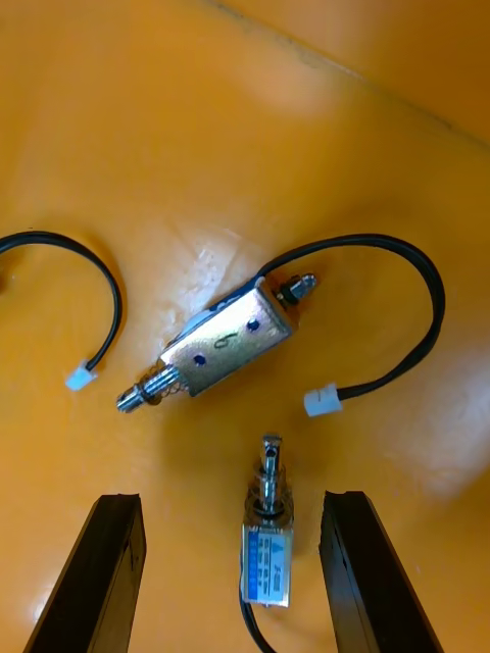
- So how far away from us is the point at (328,258) in this picture? Use a full sentence.
- From the look of it, the point at (328,258) is 3.8 inches from the camera.
- Depth to the point at (115,60), please. Use a full sentence.
- From the viewpoint of this photo, the point at (115,60) is 3.6 inches away.
- camera to the point at (82,160) distance pls
Use a full sentence.
- From where the picture was taken, the point at (82,160) is about 4.0 inches away.
- Compute the depth difference, the point at (81,280) minus the point at (371,558). Use a full sentence.
- The camera's distance to the point at (81,280) is greater than its distance to the point at (371,558) by 1.2 inches.
- Estimate the camera's range to the point at (456,447). Use a full sentence.
- The point at (456,447) lies at roughly 4.1 inches from the camera.
- Can you tell how far the point at (442,128) is from the camera? Use a full sentence.
- From the lens, the point at (442,128) is about 3.4 inches away.
